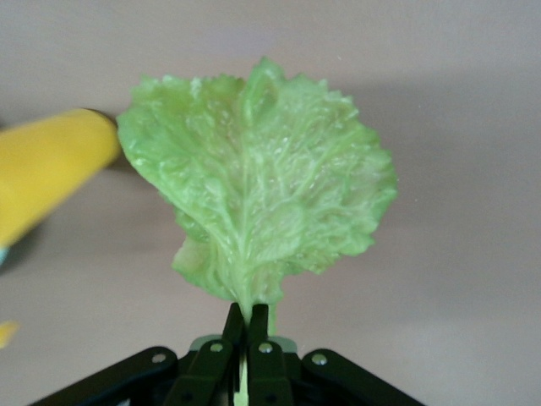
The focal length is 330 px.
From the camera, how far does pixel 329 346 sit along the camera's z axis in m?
0.380

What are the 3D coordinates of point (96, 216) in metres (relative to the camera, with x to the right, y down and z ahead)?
(-0.157, 0.011, 0.290)

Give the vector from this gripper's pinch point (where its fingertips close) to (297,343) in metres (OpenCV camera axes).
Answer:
(0.039, 0.100, 0.210)

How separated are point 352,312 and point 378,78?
9.49 inches

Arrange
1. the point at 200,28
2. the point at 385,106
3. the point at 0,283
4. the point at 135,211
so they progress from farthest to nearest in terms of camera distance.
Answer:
the point at 0,283 → the point at 135,211 → the point at 385,106 → the point at 200,28

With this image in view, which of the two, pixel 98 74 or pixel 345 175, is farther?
pixel 98 74

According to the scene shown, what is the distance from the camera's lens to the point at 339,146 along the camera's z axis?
0.431 ft

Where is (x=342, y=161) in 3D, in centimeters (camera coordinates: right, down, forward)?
(2.9, -1.7, 13.3)

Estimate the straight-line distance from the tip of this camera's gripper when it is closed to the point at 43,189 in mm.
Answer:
125

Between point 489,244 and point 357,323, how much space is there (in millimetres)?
161

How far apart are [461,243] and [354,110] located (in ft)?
0.866

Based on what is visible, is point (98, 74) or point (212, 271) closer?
point (212, 271)

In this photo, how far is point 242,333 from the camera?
0.450 feet

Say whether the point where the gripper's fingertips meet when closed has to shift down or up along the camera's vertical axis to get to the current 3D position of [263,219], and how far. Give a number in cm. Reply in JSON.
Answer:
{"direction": "up", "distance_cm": 5.4}

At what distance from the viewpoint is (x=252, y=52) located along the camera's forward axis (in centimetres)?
24.2

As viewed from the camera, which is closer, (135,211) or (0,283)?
(135,211)

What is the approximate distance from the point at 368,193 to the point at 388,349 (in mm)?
323

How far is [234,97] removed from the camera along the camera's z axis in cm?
12.2

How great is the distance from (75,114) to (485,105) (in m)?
0.321

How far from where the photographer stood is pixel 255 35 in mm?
237

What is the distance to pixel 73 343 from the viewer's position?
13.87 inches

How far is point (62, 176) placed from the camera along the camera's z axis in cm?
18.2

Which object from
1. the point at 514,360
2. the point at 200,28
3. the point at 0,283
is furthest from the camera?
the point at 514,360

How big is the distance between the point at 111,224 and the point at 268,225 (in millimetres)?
220

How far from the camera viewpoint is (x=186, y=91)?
0.117 meters

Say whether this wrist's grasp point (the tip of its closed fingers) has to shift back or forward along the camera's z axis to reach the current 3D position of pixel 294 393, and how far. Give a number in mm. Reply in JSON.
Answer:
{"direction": "back", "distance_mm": 56}

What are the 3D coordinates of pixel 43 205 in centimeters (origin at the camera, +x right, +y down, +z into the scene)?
(-11.8, 0.0, 16.6)
